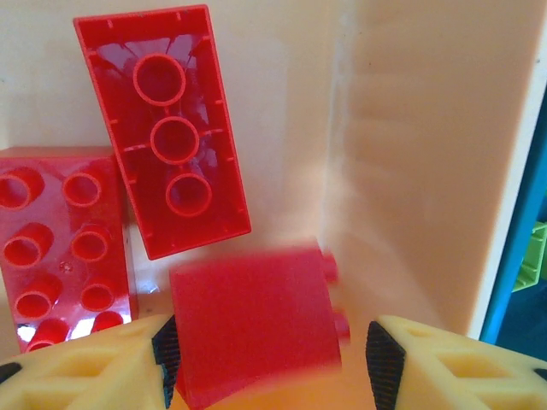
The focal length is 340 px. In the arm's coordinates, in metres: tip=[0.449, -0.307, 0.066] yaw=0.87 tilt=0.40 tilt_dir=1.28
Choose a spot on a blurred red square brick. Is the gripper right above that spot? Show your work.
Blurred red square brick: at (252, 328)
Spot straight below the gripper: (273, 330)
Gap right in the image ≈ -0.006 m
Gap up in the image ≈ 0.003 m
Image right, in the arm's axes = (cos(yaw), sin(yaw)) = (cos(0.87), sin(0.87)) = (0.645, 0.764)
Image up, in the arm's axes = (-sin(yaw), cos(yaw)) = (-0.764, 0.645)
Move = gap right × image right + gap up × image up = -0.006 × (0.645, 0.764) + 0.003 × (-0.764, 0.645) = (-0.006, -0.003) m
New position = tip + move = (0.449, -0.307) + (-0.006, -0.003) = (0.443, -0.310) m
Distance to move = √((-0.006)² + (-0.003)²) = 0.007 m
Lined up (within 0.02 m)? 0.007 < 0.02, so yes
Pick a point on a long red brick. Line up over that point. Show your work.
Long red brick: at (163, 128)
Spot straight below the gripper: (273, 330)
Gap right in the image ≈ -0.022 m
Gap up in the image ≈ 0.054 m
Image right, in the arm's axes = (cos(yaw), sin(yaw)) = (cos(0.87), sin(0.87)) = (0.645, 0.764)
Image up, in the arm's axes = (-sin(yaw), cos(yaw)) = (-0.764, 0.645)
Move = gap right × image right + gap up × image up = -0.022 × (0.645, 0.764) + 0.054 × (-0.764, 0.645) = (-0.055, 0.018) m
New position = tip + move = (0.449, -0.307) + (-0.055, 0.018) = (0.394, -0.289) m
Distance to move = √((-0.055)² + 0.018²) = 0.058 m
Lined up to begin with (within 0.02 m)? 0.058 ≥ 0.02, so no
